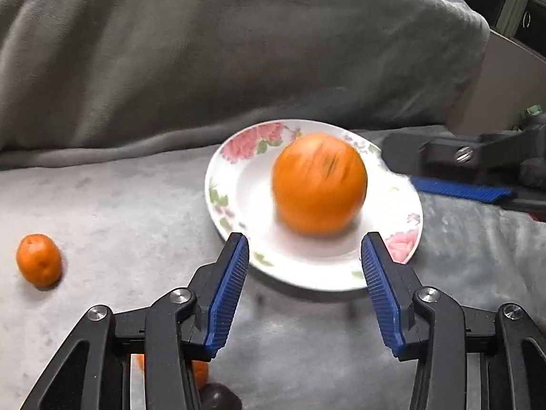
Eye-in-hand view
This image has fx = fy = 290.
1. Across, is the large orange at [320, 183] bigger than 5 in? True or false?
False
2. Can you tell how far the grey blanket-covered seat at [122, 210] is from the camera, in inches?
7.9 in, roughly.
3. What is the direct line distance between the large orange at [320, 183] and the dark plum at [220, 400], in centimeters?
Estimated: 14.8 cm.
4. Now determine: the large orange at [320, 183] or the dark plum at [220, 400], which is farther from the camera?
the large orange
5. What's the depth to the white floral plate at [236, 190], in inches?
8.8 in from the camera.
